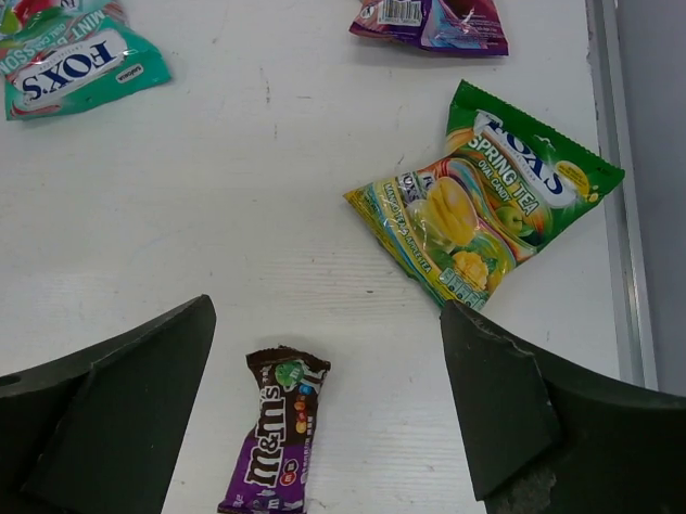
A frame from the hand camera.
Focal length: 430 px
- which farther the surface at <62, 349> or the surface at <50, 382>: The surface at <62, 349>.
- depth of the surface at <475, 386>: 0.11 m.
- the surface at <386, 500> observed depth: 0.31 m.
